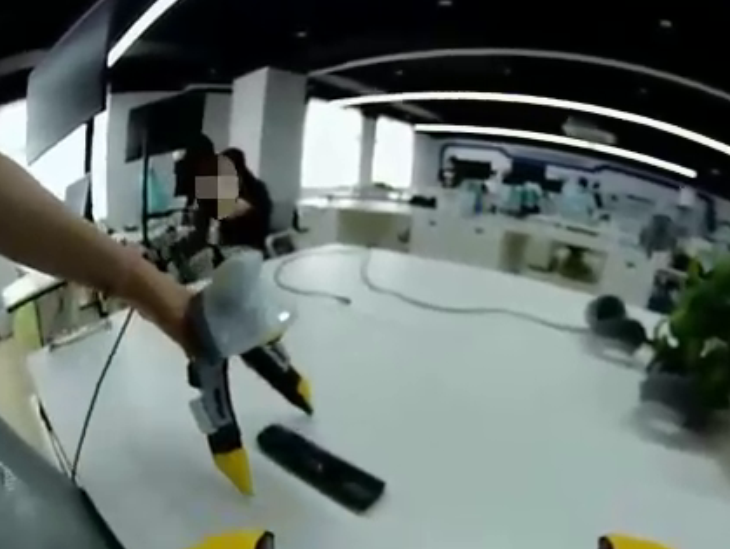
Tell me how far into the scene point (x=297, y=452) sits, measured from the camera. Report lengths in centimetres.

33.0 cm

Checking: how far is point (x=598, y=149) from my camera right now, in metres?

3.701 m

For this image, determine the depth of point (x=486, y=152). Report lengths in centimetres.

436.7 cm

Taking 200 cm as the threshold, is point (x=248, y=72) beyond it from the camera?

yes

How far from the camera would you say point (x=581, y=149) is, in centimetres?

380.6 cm

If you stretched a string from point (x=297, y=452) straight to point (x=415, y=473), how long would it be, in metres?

0.121 m

